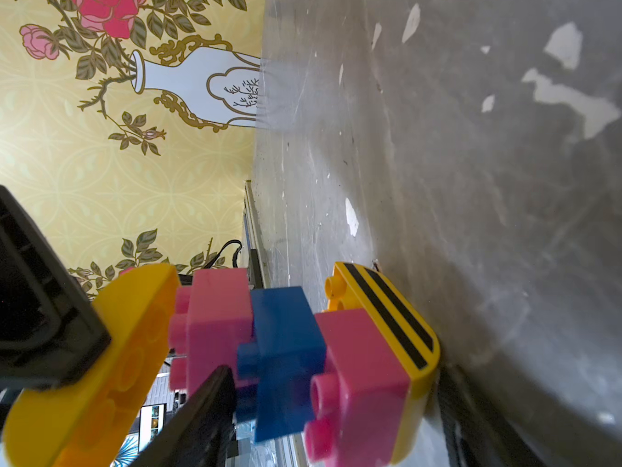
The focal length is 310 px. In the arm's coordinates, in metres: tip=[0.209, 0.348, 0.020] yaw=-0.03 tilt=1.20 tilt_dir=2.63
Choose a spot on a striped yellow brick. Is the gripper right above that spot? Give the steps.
Striped yellow brick: pixel (398, 324)
Where the gripper would land: (335, 381)
Offset right in the picture ≈ 0.011 m
Offset up in the picture ≈ 0.019 m
Picture right, in the arm's axes = (cos(yaw), sin(yaw)) = (cos(-0.03), sin(-0.03)) = (1.000, -0.030)
Picture up, in the arm's axes = (-sin(yaw), cos(yaw)) = (0.030, 1.000)
Move = offset right × picture right + offset up × picture up = 0.011 × (1.000, -0.030) + 0.019 × (0.030, 1.000) = (0.012, 0.019) m
Target = tip + move = (0.209, 0.348) + (0.012, 0.019) = (0.221, 0.367) m
Distance to move = √(0.012² + 0.019²) = 0.022 m
Lined up (within 0.02 m)? 0.022 ≥ 0.02, so no
